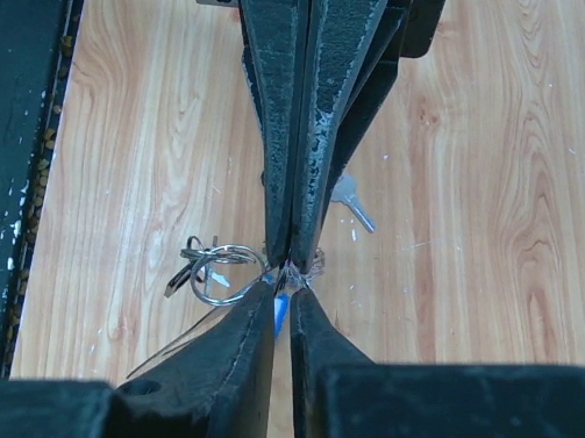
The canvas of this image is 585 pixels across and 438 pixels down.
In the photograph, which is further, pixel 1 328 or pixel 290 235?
pixel 1 328

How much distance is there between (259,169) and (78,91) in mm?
138

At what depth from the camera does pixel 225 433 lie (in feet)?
0.23

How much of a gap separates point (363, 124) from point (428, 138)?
10.45 inches

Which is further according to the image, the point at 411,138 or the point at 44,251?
the point at 411,138

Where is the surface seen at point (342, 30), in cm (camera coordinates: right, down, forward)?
(1.1, -4.1, 11.0)

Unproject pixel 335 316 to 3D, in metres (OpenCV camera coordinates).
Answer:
(0.030, 0.068, 0.343)

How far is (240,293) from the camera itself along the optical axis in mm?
299

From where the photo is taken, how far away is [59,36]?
0.36 m

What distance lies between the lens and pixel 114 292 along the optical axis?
31.9cm

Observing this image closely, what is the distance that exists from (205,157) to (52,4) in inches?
6.31

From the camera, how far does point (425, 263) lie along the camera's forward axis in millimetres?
368

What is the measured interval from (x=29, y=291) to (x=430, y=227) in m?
0.28

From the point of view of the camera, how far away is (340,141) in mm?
149

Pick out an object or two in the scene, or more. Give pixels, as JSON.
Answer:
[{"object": "keyring", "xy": [222, 273]}]

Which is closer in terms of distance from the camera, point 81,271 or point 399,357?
point 81,271

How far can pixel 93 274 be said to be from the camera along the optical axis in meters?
0.32

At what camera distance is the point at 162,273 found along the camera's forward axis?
0.33 metres
